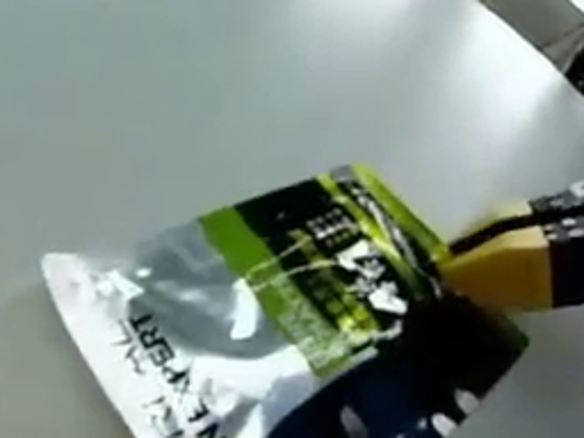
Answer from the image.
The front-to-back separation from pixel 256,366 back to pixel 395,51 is 19.7 cm.
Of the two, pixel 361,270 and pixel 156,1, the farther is pixel 156,1.
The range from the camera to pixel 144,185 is 17.9 cm.
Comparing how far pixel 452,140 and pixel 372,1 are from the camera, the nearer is pixel 452,140.
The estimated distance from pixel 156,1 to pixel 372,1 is 21.3 cm.
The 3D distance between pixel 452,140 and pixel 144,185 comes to 19.7 cm.
